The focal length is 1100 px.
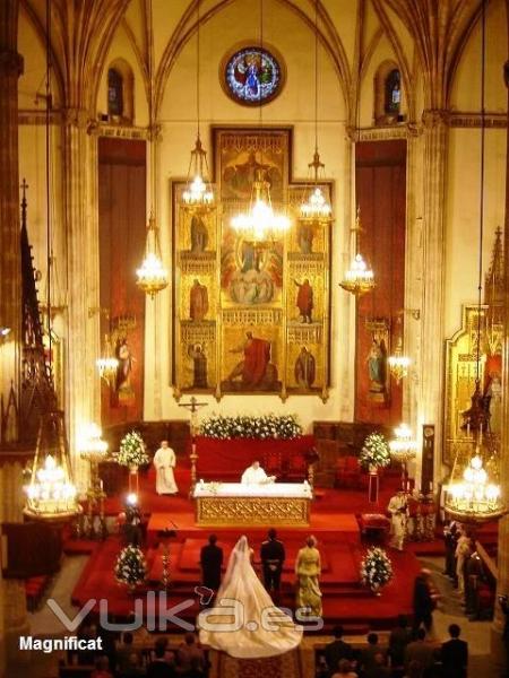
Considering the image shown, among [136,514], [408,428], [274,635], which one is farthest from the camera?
[408,428]

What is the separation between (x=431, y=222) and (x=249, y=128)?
638cm

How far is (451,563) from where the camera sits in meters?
20.8

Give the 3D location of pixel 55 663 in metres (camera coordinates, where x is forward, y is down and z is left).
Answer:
(16.78, 4.95, 3.02)

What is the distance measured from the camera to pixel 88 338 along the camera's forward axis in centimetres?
2461

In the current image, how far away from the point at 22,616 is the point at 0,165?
7.06 metres

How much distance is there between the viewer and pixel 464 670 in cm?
1398

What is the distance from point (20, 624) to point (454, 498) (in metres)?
7.27

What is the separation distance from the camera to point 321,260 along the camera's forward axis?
28141 millimetres

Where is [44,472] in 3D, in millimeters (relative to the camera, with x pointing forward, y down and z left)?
(13773, 1676, 2624)

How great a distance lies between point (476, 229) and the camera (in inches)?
936

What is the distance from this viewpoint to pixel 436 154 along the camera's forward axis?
23.6m

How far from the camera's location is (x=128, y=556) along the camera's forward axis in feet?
62.2

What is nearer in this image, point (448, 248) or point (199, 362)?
point (448, 248)

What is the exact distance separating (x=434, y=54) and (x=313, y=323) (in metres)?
7.78

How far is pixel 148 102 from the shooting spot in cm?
2741

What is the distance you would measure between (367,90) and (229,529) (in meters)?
11.7

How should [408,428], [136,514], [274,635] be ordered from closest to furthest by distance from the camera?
[274,635] → [136,514] → [408,428]

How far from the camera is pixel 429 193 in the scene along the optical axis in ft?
78.0

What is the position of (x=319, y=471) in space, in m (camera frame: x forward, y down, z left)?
(26.66, 3.22, -1.57)

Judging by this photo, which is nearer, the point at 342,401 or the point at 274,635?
the point at 274,635

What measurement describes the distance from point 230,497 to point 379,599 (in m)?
4.32

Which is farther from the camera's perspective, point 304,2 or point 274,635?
point 304,2
